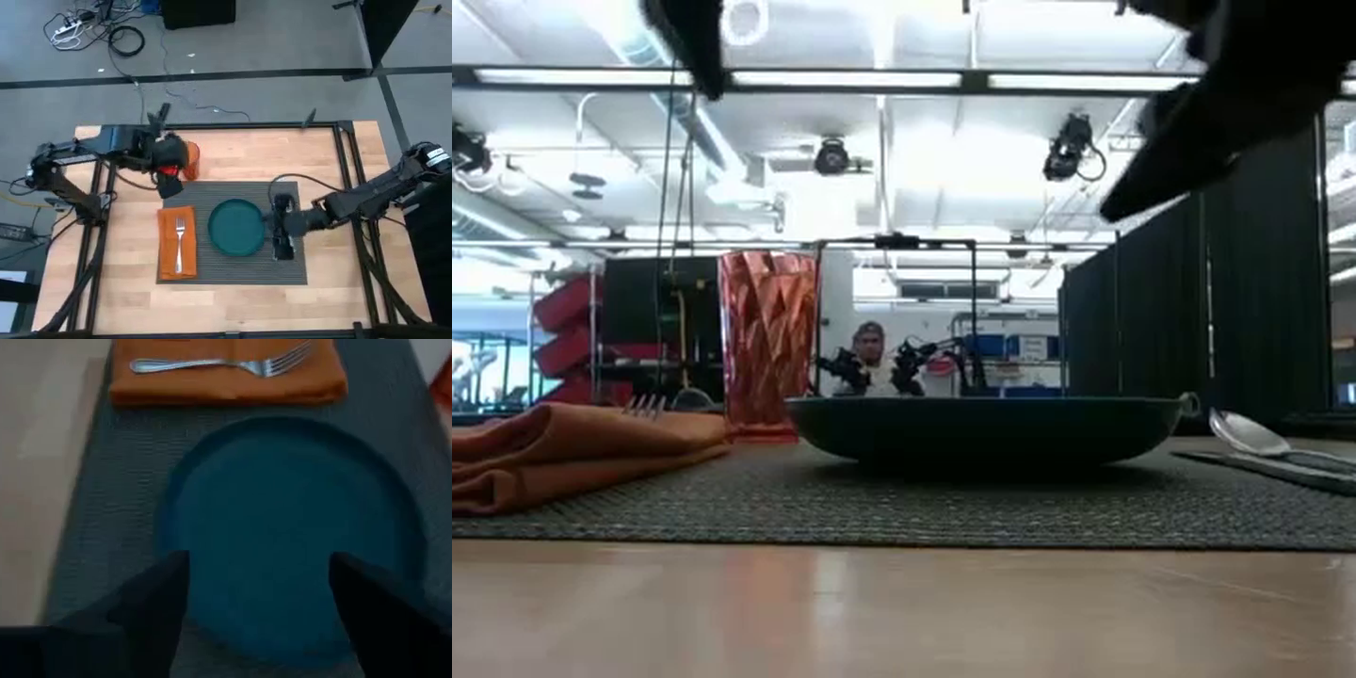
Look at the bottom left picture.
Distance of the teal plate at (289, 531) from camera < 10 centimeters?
no
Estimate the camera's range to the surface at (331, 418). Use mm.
311 millimeters
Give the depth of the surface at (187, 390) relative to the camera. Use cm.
30.7 centimeters
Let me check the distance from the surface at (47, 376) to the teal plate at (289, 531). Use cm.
31.4 centimeters
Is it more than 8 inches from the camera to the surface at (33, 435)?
yes
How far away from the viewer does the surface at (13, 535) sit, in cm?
25.0 centimeters
